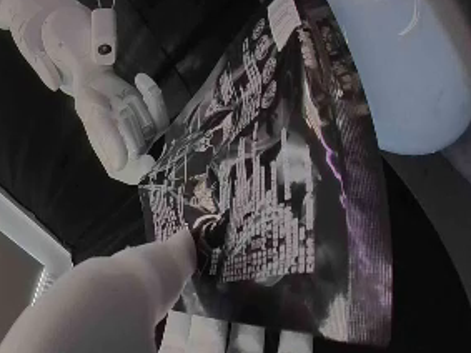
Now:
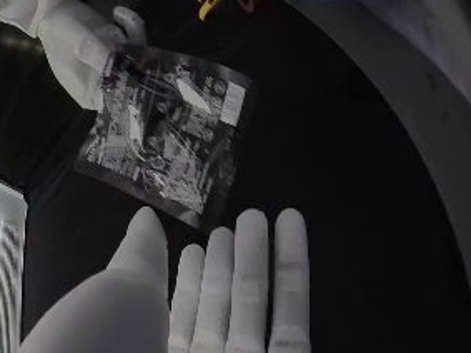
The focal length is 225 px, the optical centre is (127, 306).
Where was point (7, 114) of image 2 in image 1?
[68, 176]
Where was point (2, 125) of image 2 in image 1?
[62, 185]
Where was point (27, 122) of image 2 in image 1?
[85, 189]
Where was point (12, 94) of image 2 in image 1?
[75, 159]
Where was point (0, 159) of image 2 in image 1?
[56, 215]
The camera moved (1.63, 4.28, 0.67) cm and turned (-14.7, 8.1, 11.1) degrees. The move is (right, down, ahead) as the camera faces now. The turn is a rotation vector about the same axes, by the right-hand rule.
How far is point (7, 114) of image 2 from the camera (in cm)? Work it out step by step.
In image 1: (68, 176)
Lens distortion: too large to triangulate
Estimated depth ≈ 100.2 cm
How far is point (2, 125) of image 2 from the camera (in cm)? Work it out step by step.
In image 1: (62, 185)
Lens distortion: too large to triangulate
Estimated depth ≈ 105.2 cm
